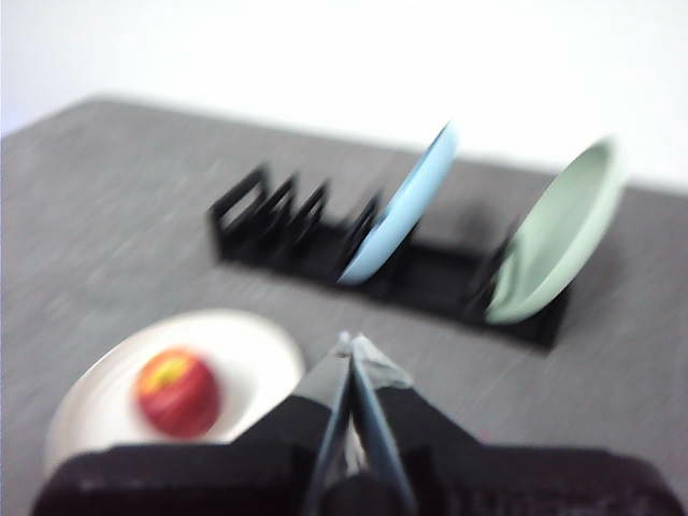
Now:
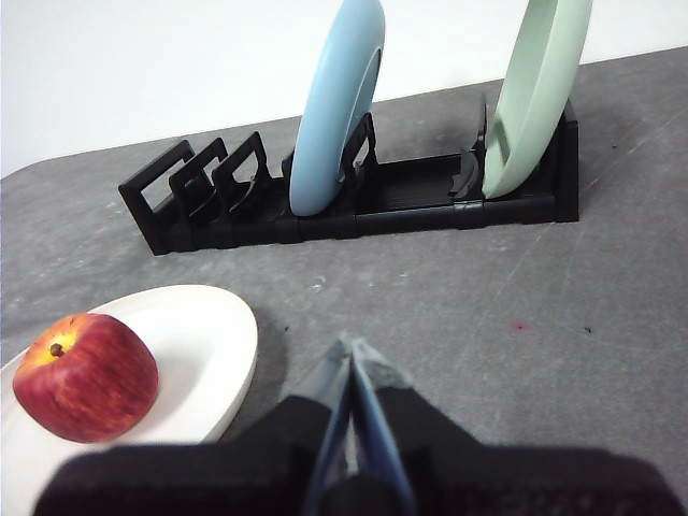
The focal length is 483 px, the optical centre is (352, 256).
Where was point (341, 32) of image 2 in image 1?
[418, 186]
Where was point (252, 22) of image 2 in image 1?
[335, 52]
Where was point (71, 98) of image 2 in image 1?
[150, 57]
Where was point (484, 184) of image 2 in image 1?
[489, 306]
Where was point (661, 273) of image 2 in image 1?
[588, 427]
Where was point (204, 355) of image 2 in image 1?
[255, 385]
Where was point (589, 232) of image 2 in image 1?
[552, 371]
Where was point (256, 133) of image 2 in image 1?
[321, 188]
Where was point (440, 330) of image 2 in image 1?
hidden
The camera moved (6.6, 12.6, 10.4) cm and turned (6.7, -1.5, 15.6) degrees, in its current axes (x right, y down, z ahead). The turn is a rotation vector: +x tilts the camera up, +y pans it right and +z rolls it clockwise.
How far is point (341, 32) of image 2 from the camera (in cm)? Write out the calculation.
In image 1: (418, 186)
Lens distortion: small
With the camera's turn undone = (418, 186) rotated by (-6.7, 1.5, -15.6) degrees = (416, 225)
Disparity in y = 225 - 32 = 193 px
Pixels from centre = 225 - 256 = -31 px
Depth = (focal length * move down - pixels from centre * move ahead) / disparity = (483 * 12.6 - (-31) * 10.4) / 193 = (6085.8 - (-322.4)) / 193 = 6408.2 / 193 = 33.2 cm
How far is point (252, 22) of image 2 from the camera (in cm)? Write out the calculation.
In image 1: (335, 52)
Lens distortion: small
With the camera's turn undone = (335, 52) rotated by (-6.7, 1.5, -15.6) degrees = (303, 125)
Disparity in y = 125 - 22 = 103 px
Pixels from centre = 125 - 256 = -131 px
Depth = (focal length * move down - pixels from centre * move ahead) / disparity = (483 * 12.6 - (-131) * 10.4) / 103 = (6085.8 - (-1362.4)) / 103 = 7448.2 / 103 = 72.3 cm
